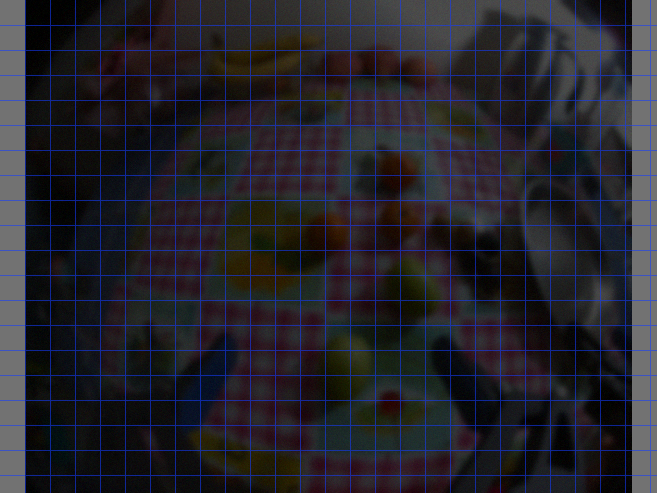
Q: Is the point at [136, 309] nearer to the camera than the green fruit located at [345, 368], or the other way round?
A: the green fruit located at [345, 368]
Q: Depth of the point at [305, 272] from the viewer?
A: 20.9cm
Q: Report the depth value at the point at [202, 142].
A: 29.3cm
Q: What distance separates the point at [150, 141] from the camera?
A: 32.8cm
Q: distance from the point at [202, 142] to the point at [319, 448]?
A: 42.5cm
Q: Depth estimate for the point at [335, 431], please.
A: 15.3cm
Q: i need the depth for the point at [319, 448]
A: 14.6cm
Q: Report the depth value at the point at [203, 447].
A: 14.3cm
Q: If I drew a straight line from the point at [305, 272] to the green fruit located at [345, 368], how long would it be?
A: 9.5cm
